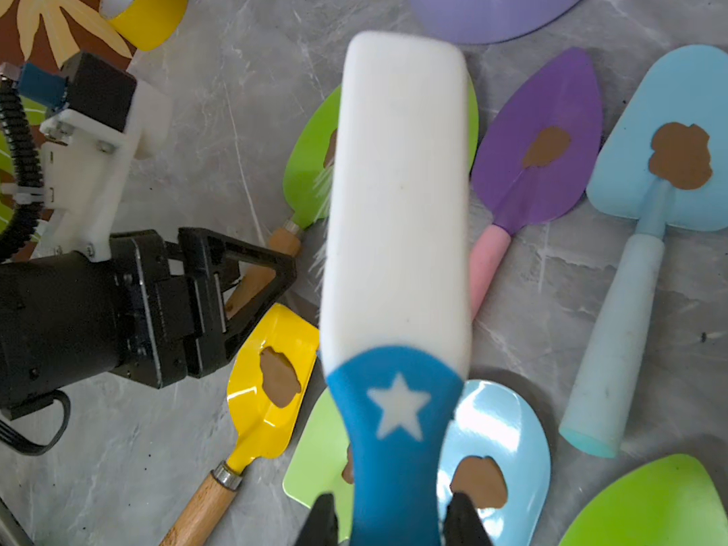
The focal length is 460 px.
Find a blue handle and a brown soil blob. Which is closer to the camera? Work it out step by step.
Blue handle: pixel (395, 385), depth ≈ 8.9 cm
Brown soil blob: pixel (682, 157), depth ≈ 23.9 cm
Comparison: 8.9 < 23.9
Answer: blue handle
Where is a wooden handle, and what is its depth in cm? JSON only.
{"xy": [196, 523], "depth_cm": 28.8}
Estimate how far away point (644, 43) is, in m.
0.276
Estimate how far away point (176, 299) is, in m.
0.210
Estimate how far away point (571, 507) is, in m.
0.219
